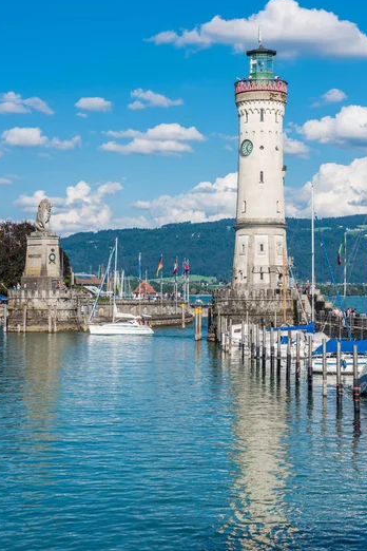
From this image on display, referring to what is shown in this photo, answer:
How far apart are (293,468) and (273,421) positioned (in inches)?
405

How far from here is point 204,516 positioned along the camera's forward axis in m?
26.7

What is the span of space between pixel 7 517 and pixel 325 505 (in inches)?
380

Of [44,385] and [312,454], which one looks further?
[44,385]

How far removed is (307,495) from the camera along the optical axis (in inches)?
1142

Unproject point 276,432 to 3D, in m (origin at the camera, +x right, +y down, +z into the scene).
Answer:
(4.16, 6.99, 40.26)

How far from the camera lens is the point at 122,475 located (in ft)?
102

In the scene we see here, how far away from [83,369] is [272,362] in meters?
14.0

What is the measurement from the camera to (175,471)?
1255 inches

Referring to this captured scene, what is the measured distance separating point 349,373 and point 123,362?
20.7 metres

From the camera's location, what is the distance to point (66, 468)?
1275 inches

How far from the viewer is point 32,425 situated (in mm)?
40945

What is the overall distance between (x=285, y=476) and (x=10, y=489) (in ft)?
31.0

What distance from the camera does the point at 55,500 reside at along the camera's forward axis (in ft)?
92.2

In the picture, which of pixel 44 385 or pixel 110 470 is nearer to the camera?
pixel 110 470

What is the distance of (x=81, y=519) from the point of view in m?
26.2

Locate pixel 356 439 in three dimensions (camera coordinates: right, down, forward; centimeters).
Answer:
(729, 689, 3791)

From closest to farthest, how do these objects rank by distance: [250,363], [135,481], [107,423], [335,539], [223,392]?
[335,539] → [135,481] → [107,423] → [223,392] → [250,363]

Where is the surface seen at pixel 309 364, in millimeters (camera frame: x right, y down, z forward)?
(7273, 5147, 52107)

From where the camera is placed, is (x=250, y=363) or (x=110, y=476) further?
(x=250, y=363)

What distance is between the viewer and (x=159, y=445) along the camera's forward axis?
119 ft

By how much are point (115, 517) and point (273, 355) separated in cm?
3877

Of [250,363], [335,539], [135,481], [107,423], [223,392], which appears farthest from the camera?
[250,363]
